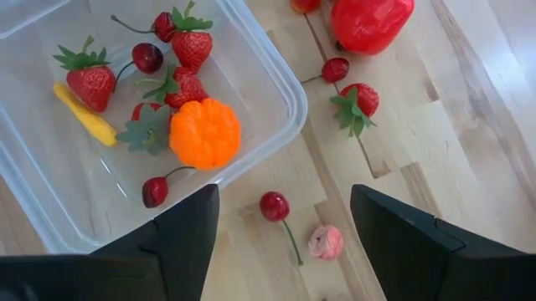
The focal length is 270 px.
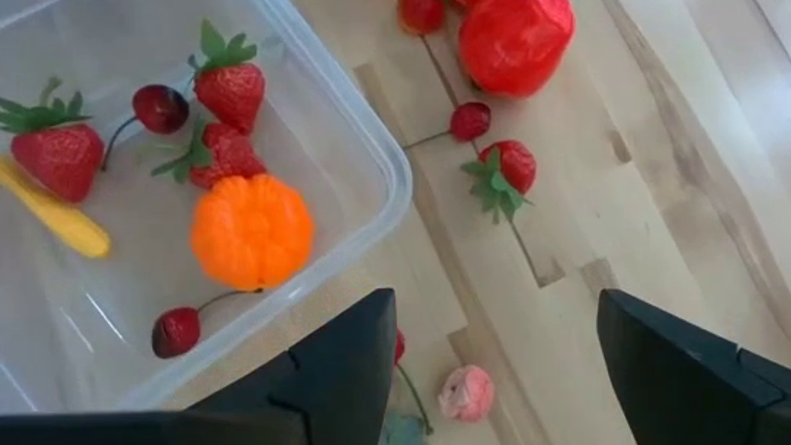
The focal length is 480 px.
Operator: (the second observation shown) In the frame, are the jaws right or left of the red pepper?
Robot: left
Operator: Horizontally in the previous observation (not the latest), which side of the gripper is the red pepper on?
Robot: right
